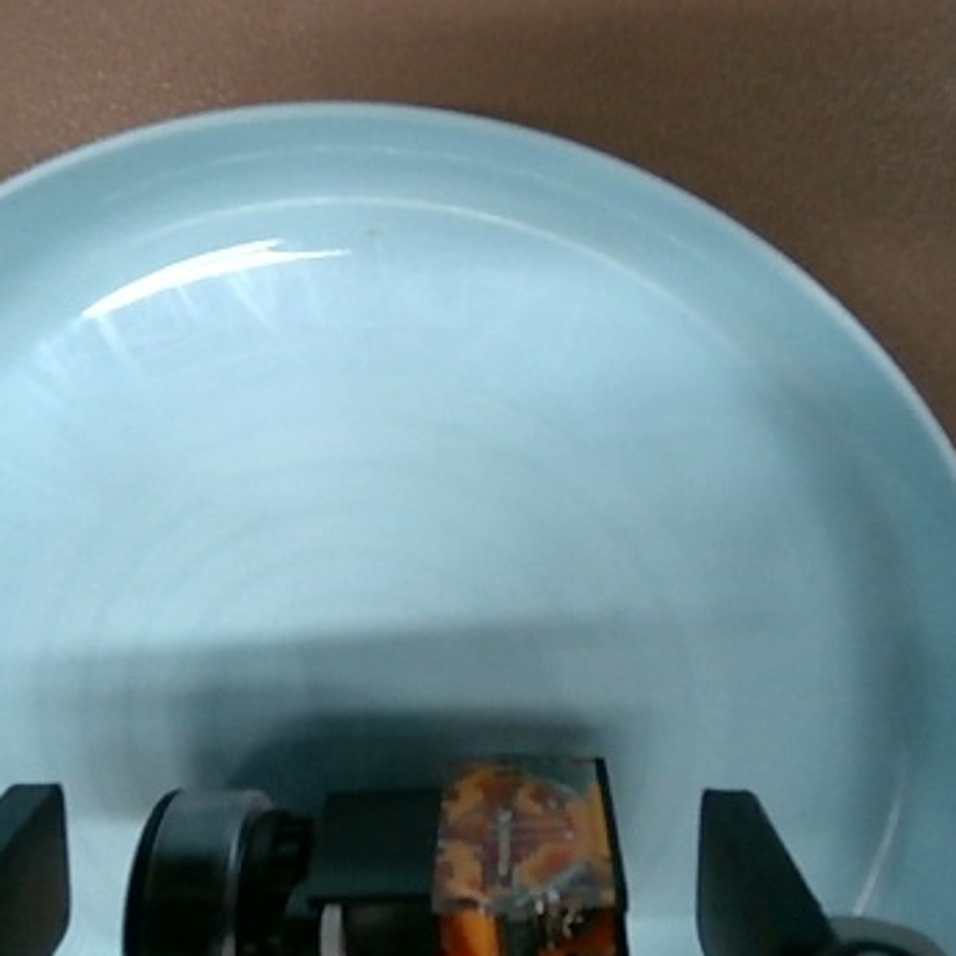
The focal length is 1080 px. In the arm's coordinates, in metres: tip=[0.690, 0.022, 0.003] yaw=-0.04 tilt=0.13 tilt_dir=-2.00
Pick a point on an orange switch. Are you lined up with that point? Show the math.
Orange switch: at (478, 926)
Going straight down, the gripper lands at: (382, 847)
Offset right in the picture ≈ 0.016 m
Offset up in the picture ≈ 0.006 m (measured parallel to the ground, though from here the point appears below the landing spot)
Picture right, in the arm's axes = (cos(yaw), sin(yaw)) = (cos(-0.04), sin(-0.04)) = (0.999, -0.040)
Picture up, in the arm's axes = (-sin(yaw), cos(yaw)) = (0.040, 0.999)
Move = offset right × picture right + offset up × picture up = 0.016 × (0.999, -0.040) + 0.006 × (0.040, 0.999) = (0.016, 0.005) m
Goal = tip + move = (0.690, 0.022) + (0.016, 0.005) = (0.706, 0.027) m
Distance to move = √(0.016² + 0.005²) = 0.017 m
Lined up (within 0.02 m)? 0.017 < 0.02, so yes
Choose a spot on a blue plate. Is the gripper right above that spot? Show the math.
Blue plate: at (358, 375)
Going straight down, the gripper lands at: (382, 847)
Offset right in the picture ≈ 0.000 m
Offset up in the picture ≈ 0.073 m
Picture right, in the arm's axes = (cos(yaw), sin(yaw)) = (cos(-0.04), sin(-0.04)) = (0.999, -0.040)
Picture up, in the arm's axes = (-sin(yaw), cos(yaw)) = (0.040, 0.999)
Move = offset right × picture right + offset up × picture up = 0.000 × (0.999, -0.040) + 0.073 × (0.040, 0.999) = (0.003, 0.073) m
Goal = tip + move = (0.690, 0.022) + (0.003, 0.073) = (0.693, 0.095) m
Distance to move = √(0.003² + 0.073²) = 0.073 m
Lined up (within 0.02 m)? 0.073 ≥ 0.02, so no
